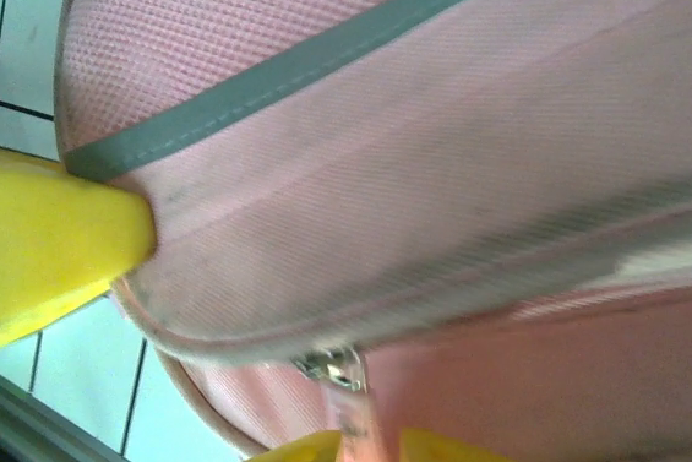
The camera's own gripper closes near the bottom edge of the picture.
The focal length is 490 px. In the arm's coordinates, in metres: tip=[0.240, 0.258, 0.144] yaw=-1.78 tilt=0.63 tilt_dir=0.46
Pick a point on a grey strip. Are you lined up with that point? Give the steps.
Grey strip: at (105, 159)
Spot straight below the gripper: (494, 356)
Gap right in the image ~ -0.068 m
Gap up in the image ~ 0.065 m
Image right, in the arm's axes = (cos(yaw), sin(yaw)) = (cos(-1.78), sin(-1.78)) = (-0.208, -0.978)
Image up, in the arm's axes = (-sin(yaw), cos(yaw)) = (0.978, -0.208)
Move = gap right * image right + gap up * image up = -0.068 * (-0.208, -0.978) + 0.065 * (0.978, -0.208) = (0.078, 0.053) m
New position = tip + move = (0.240, 0.258) + (0.078, 0.053) = (0.318, 0.311) m
Length of the move = sqrt(0.078**2 + 0.053**2) = 0.094 m
Lined up (within 0.02 m)? 0.094 >= 0.02, so no
